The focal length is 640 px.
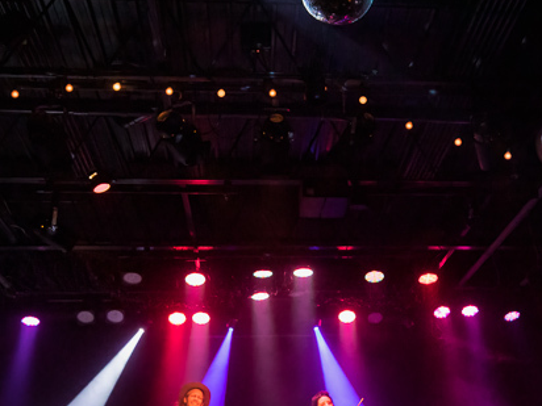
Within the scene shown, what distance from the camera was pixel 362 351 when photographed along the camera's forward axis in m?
11.8

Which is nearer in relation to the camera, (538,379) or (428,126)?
(428,126)

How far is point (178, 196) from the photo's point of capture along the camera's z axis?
8831mm

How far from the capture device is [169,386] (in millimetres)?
11531

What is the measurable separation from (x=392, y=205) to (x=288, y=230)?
164 centimetres

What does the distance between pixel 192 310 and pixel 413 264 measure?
147 inches

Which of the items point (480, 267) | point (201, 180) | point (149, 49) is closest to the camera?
point (149, 49)

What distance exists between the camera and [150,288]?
10.7 metres

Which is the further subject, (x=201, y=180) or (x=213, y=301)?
(x=213, y=301)

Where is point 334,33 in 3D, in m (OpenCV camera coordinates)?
(0.58, -1.51, 5.81)

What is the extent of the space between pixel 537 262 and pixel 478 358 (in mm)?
3226

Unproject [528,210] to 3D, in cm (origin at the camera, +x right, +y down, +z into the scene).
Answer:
(305, 9, 743)

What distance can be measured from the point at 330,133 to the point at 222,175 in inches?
50.7

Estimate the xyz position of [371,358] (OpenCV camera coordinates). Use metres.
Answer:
(1.89, 2.91, 11.77)

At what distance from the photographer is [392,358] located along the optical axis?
11734mm

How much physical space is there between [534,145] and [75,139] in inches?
194

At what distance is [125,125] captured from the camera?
6472 mm

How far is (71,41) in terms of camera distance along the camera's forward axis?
6.09 metres

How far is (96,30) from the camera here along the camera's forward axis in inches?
233

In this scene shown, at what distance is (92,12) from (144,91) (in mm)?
806

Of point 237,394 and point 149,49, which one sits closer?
point 149,49

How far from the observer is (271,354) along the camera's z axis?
39.2 ft

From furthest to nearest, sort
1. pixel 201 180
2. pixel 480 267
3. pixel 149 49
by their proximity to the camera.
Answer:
pixel 480 267 → pixel 201 180 → pixel 149 49
